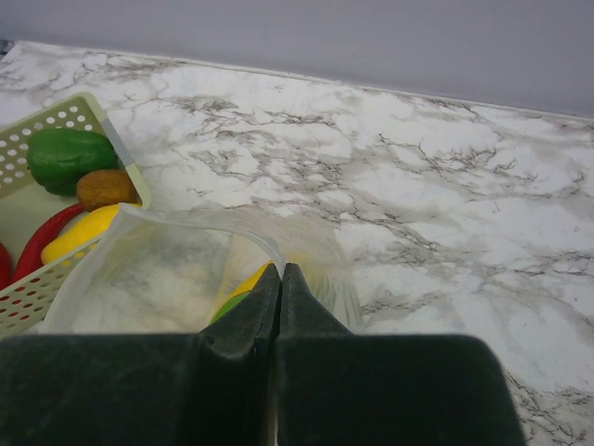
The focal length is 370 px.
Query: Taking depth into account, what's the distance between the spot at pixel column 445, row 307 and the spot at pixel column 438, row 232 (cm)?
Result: ~8.6 centimeters.
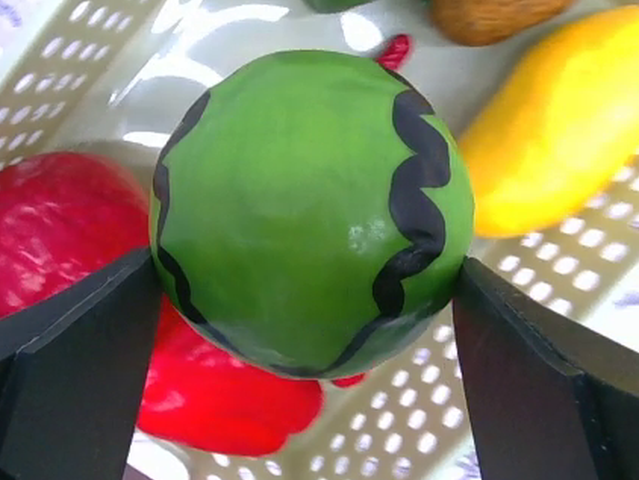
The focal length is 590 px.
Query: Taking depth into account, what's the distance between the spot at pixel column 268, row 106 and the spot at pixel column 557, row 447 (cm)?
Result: ~8.0 centimeters.
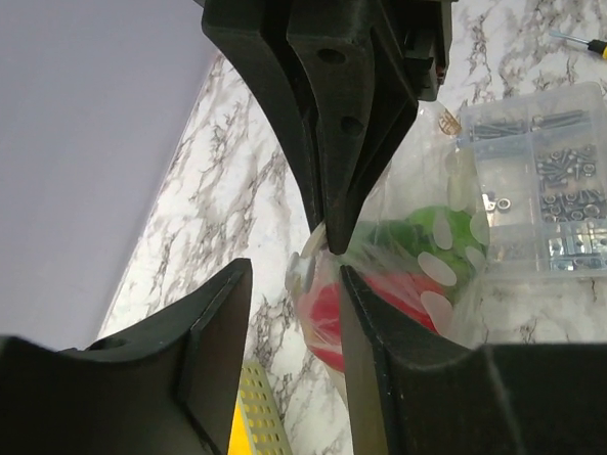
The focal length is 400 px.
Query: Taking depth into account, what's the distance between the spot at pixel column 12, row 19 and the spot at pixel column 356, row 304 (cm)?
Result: ~63.8 centimeters.
